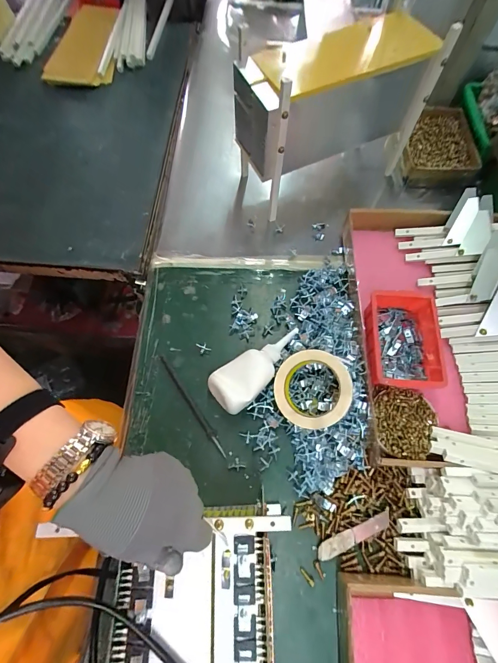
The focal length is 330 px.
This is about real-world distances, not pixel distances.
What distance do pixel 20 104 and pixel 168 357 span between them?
79.0 cm

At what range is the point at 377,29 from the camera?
0.967 m

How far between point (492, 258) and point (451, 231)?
0.283ft

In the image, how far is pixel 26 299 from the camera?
1.020m

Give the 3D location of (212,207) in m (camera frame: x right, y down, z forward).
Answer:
(-0.103, -0.353, 0.935)

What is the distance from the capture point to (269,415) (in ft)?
1.627

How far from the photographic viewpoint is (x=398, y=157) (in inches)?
25.03

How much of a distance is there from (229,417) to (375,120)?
1.727 ft

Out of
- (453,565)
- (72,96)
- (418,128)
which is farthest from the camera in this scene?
(72,96)

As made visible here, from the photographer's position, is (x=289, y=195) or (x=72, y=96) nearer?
(x=289, y=195)

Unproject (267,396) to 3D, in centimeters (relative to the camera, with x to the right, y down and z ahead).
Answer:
(2.9, 10.0, 50.7)

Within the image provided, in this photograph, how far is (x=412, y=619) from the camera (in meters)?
0.400

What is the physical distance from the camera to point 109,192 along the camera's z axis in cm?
70.6

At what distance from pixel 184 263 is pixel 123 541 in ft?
1.495

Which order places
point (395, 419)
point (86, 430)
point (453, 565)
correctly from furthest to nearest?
point (395, 419), point (453, 565), point (86, 430)

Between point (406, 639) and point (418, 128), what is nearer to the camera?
point (406, 639)

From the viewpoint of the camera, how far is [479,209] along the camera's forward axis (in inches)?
21.83

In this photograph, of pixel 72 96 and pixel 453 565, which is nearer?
pixel 453 565

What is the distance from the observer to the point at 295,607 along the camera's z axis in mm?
413

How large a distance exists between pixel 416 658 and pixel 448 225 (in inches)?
24.27

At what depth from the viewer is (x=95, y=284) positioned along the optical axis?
0.994 meters

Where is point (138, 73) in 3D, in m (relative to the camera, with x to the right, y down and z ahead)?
(-0.288, -0.673, 0.858)

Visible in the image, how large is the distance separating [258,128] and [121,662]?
2.225ft
